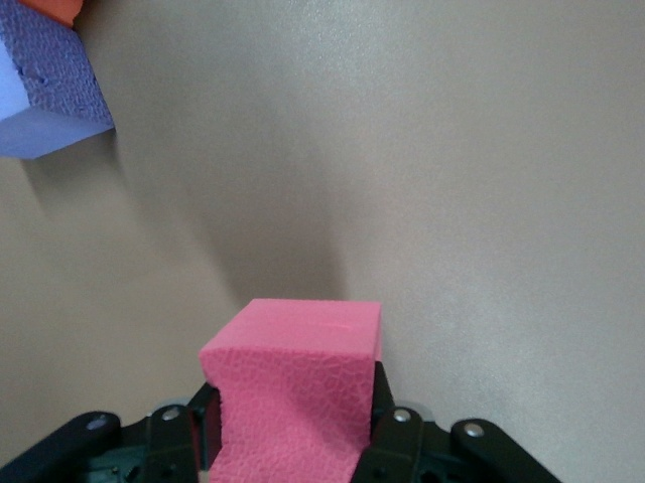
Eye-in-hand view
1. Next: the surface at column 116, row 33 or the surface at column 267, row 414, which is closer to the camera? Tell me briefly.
Going with the surface at column 267, row 414.
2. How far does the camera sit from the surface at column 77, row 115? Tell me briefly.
Looks like 21.0 centimeters.
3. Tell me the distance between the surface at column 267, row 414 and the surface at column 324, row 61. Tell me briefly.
Roughly 18.6 centimeters in a straight line.
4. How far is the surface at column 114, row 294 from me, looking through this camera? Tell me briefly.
Depth: 25.6 centimeters.
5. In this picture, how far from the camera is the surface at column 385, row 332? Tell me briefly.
24.0 centimeters from the camera.
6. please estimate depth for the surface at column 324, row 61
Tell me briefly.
The depth is 22.1 centimeters.
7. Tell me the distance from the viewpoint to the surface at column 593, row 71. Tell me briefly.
Depth: 20.7 centimeters.
